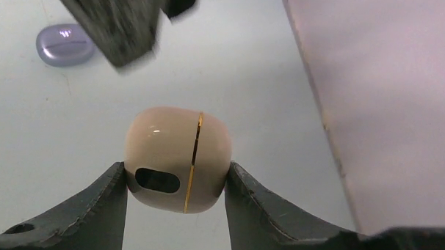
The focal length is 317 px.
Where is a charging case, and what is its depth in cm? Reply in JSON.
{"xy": [178, 157], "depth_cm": 12.3}
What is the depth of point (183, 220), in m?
0.39
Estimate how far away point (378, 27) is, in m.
0.46
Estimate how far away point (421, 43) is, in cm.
41.4
